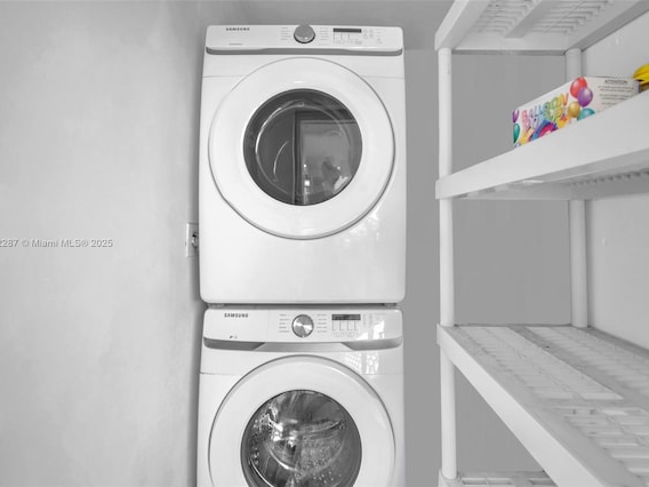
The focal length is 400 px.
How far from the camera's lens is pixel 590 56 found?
3.86 ft

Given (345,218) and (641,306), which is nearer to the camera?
(641,306)

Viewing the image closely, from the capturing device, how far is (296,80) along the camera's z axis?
1.31 meters

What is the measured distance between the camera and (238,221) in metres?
1.31

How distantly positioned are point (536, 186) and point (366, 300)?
0.61 metres

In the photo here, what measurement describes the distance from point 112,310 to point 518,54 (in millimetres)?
1351

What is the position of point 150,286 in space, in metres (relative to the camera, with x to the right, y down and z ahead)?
(-0.49, 0.12, 1.12)

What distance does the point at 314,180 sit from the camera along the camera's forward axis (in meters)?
1.37

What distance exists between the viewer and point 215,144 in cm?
131

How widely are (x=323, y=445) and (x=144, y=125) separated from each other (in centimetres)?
115

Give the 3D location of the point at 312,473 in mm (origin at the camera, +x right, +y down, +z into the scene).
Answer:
(-40, 773, 1339)

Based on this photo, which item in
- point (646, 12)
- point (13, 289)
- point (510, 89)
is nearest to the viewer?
point (13, 289)

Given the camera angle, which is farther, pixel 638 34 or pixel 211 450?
pixel 211 450

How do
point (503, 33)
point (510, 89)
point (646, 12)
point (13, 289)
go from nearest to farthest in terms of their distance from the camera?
point (13, 289)
point (646, 12)
point (503, 33)
point (510, 89)

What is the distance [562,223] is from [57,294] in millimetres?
1793

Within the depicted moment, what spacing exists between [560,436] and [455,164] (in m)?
1.41

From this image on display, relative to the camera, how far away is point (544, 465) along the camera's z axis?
0.53 meters

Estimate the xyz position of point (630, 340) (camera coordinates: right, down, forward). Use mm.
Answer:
(778, 246, 1000)

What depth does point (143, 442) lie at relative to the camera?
1.09m

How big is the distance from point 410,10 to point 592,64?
803 millimetres

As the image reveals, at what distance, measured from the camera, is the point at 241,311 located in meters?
1.32

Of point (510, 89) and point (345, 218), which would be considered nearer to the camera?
point (345, 218)

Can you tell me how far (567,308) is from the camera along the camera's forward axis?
163 cm
